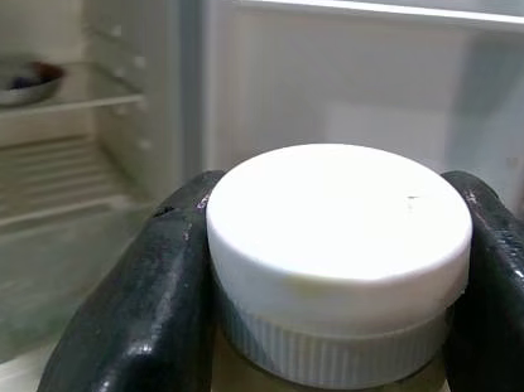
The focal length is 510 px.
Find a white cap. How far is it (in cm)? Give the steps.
Location: (340, 243)
Endpoints: (215, 267), (467, 267)
Span in pixels = 467 - 215 = 252 px
Physical span ≈ 3.3 cm
Depth = focal length × physical span / span in pixels = 510 × 3.3 / 252 = 6.7 cm
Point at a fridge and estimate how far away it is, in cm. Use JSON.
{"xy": [227, 19], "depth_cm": 51.2}
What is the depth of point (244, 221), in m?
0.067
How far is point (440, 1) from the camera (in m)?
0.488
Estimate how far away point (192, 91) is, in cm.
62.8
